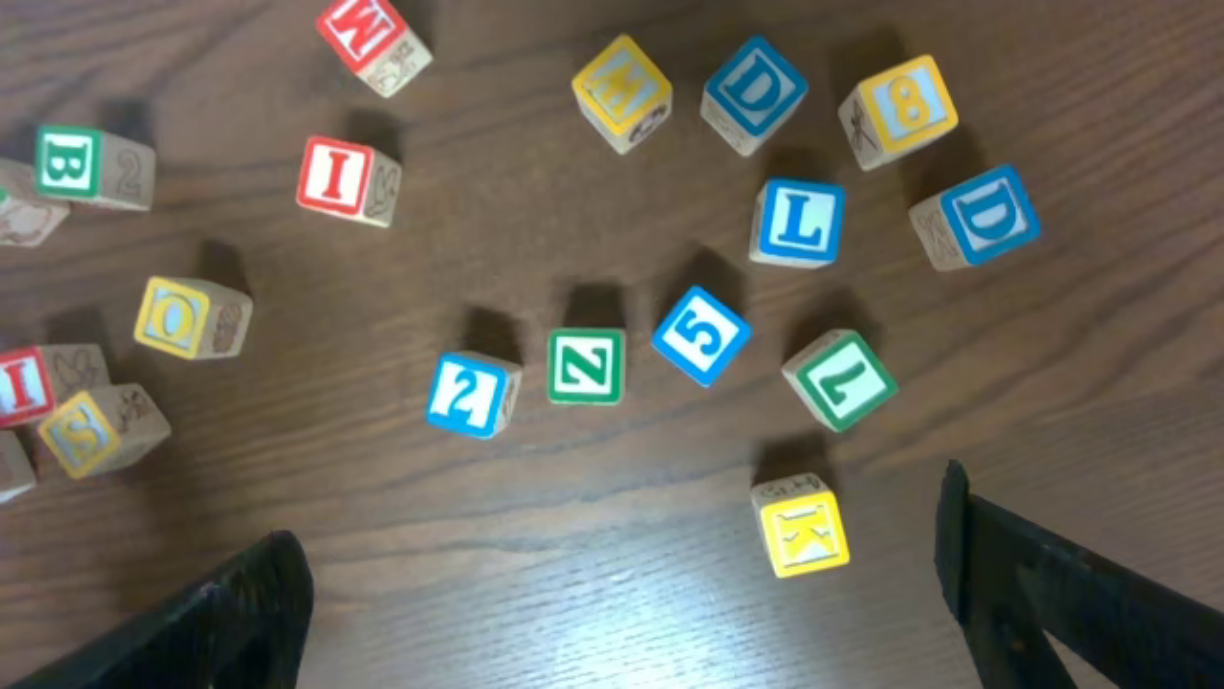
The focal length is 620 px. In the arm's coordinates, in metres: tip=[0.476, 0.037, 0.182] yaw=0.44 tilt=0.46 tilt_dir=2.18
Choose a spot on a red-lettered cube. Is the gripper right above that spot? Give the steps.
Red-lettered cube: pixel (350, 175)
Where the gripper would land: (641, 427)
Gap right in the picture ≈ -0.122 m
Gap up in the picture ≈ 0.107 m
Picture right, in the arm's axes = (cos(yaw), sin(yaw)) = (cos(0.44), sin(0.44)) = (0.905, 0.426)
Picture up, in the arm's axes = (-sin(yaw), cos(yaw)) = (-0.426, 0.905)
Move = gap right * picture right + gap up * picture up = -0.122 * (0.905, 0.426) + 0.107 * (-0.426, 0.905) = (-0.156, 0.045) m
Target = tip + move = (0.476, 0.037) + (-0.156, 0.045) = (0.320, 0.082) m
Length of the move = sqrt((-0.156)^2 + 0.045^2) = 0.162 m
Lined up (within 0.02 m)? 0.162 >= 0.02, so no
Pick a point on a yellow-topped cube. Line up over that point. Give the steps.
Yellow-topped cube: pixel (622, 87)
Where the gripper would land: (641, 427)
Gap right in the picture ≈ -0.008 m
Gap up in the picture ≈ 0.141 m
Picture right, in the arm's axes = (cos(yaw), sin(yaw)) = (cos(0.44), sin(0.44)) = (0.905, 0.426)
Picture up, in the arm's axes = (-sin(yaw), cos(yaw)) = (-0.426, 0.905)
Move = gap right * picture right + gap up * picture up = -0.008 * (0.905, 0.426) + 0.141 * (-0.426, 0.905) = (-0.067, 0.124) m
Target = tip + move = (0.476, 0.037) + (-0.067, 0.124) = (0.409, 0.161) m
Length of the move = sqrt((-0.067)^2 + 0.124^2) = 0.141 m
Lined up before the move (within 0.02 m)? 0.141 >= 0.02, so no
